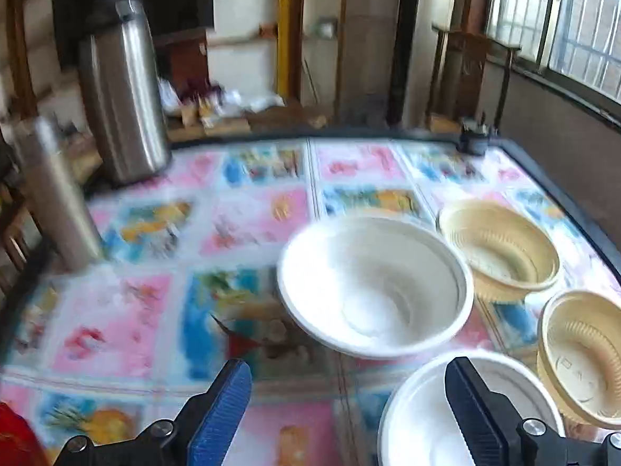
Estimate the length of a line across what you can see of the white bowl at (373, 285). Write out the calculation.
Actual span ≈ 14.9 cm
Opposite edges: (278, 286), (472, 286)
Apparent span = 472 - 278 = 194 px
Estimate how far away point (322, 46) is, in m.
1.806
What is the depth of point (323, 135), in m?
0.572
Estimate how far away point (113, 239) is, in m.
0.343
